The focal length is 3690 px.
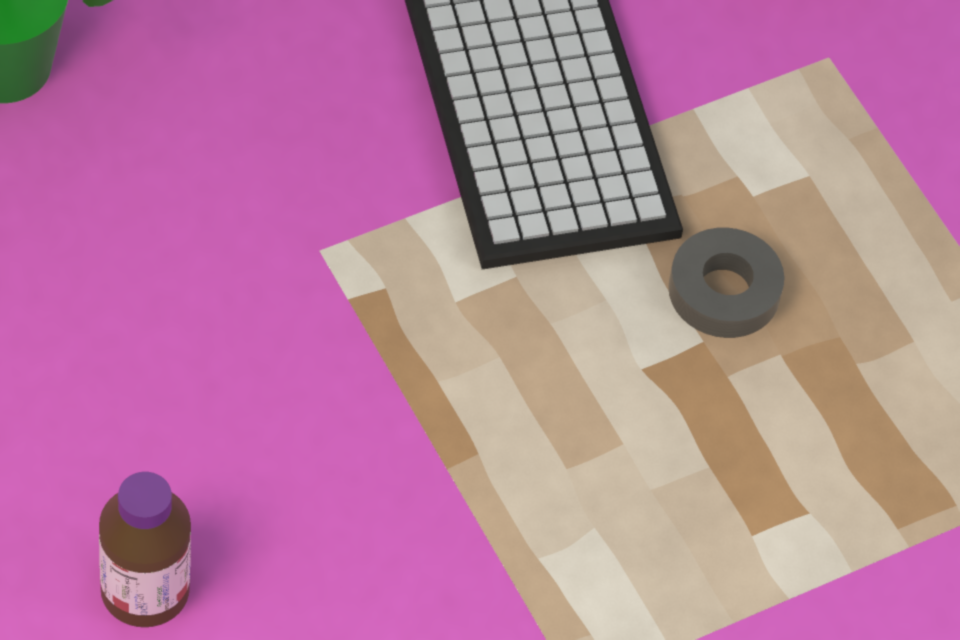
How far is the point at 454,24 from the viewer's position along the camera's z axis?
2.394 m

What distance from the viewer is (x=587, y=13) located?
94.76 inches

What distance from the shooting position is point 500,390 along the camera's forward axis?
2.262 meters

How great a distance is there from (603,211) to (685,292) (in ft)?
0.256

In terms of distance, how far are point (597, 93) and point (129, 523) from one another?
0.479 metres

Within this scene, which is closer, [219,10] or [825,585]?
[825,585]

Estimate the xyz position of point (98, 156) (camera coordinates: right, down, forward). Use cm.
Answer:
(-24.1, -10.3, 233.6)

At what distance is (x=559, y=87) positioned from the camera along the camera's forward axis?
7.781 feet

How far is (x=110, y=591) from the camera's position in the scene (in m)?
2.134

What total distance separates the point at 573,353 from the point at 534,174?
0.128 metres

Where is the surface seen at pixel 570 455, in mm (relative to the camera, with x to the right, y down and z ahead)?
(55, 82, 2240)

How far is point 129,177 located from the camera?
232.9 centimetres

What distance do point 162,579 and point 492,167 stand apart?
1.255 feet

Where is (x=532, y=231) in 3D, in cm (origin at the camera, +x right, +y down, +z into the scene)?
(3.3, -5.5, 230.8)

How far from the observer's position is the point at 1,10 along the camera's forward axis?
2296 mm

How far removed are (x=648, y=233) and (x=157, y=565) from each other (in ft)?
1.356

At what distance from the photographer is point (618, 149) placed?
235.2 centimetres

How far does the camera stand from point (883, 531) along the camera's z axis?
87.66 inches

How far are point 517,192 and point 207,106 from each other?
21.0 centimetres
